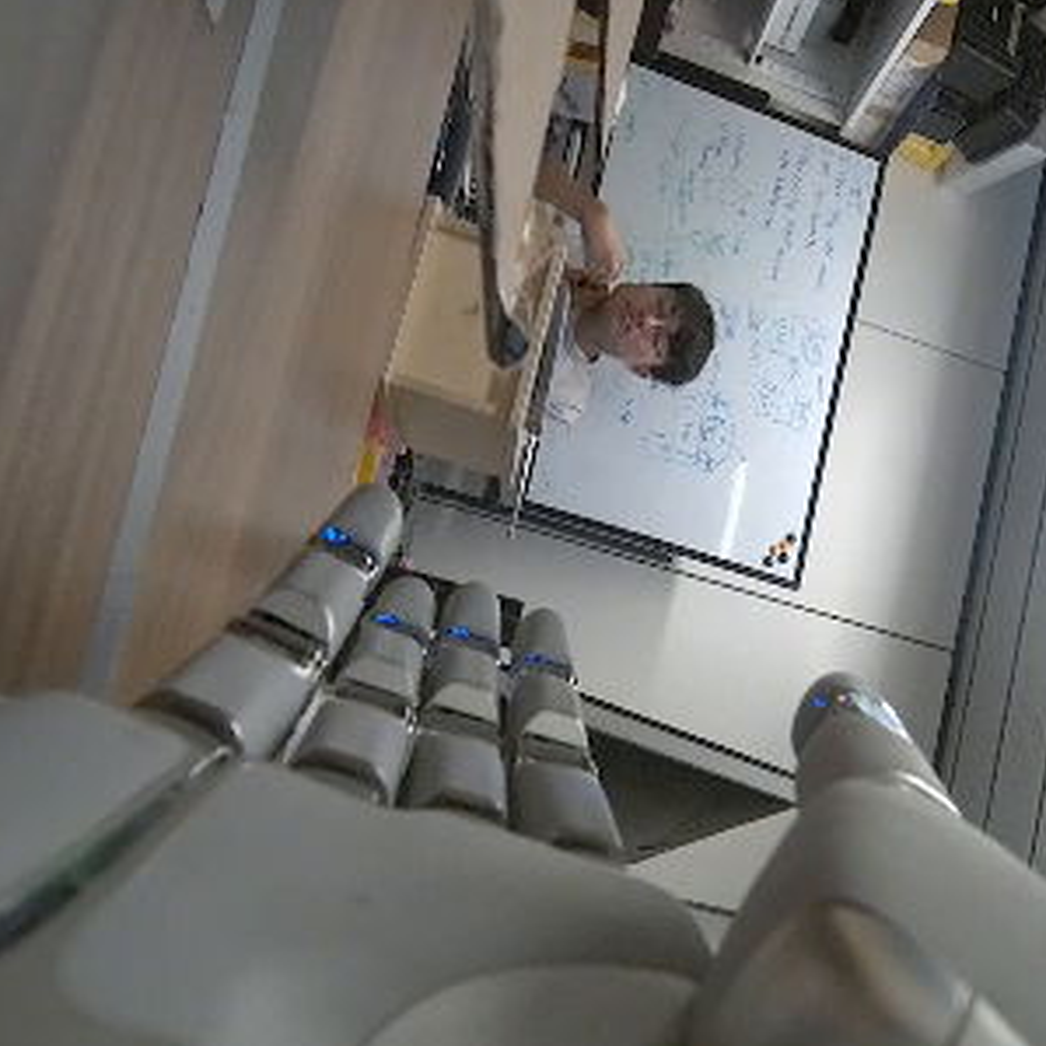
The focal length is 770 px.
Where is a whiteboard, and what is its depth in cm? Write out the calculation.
Location: (743, 194)
Opposite edges: (662, 544), (763, 115)
Size in the image = √((763 - 662)² + (544 - 115)²) = 441 px
Actual size ≈ 114.4 cm
Distance from the camera = focal length · actual size / size in the image = 770 · 114.4 / 441 = 199.7 cm
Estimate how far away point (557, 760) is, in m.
0.126
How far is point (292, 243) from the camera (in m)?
0.308
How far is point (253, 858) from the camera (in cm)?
6.3
